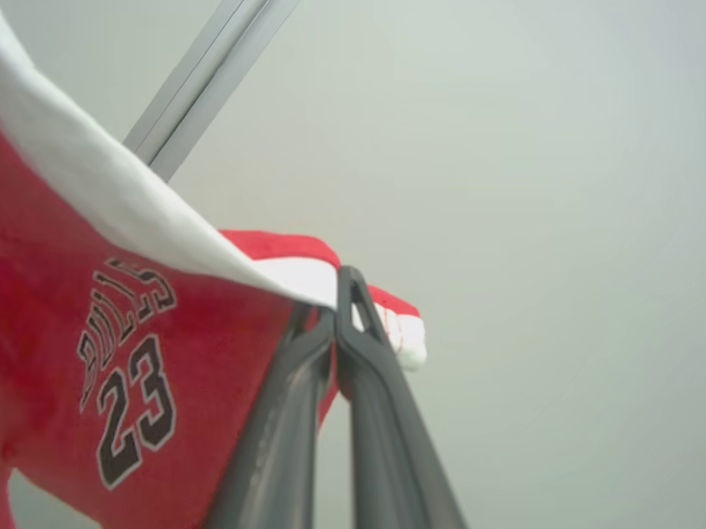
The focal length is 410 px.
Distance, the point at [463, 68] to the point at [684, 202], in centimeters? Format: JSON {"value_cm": 34.7}
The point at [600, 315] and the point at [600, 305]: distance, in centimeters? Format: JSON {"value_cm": 1.3}
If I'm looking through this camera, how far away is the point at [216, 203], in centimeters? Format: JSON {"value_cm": 47.9}
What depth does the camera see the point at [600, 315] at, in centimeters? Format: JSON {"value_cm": 54.1}
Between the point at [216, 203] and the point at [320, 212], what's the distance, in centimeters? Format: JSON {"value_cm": 12.6}
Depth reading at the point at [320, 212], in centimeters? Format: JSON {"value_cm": 49.2}
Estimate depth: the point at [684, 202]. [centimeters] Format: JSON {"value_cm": 53.6}
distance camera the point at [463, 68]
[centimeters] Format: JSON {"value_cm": 49.0}
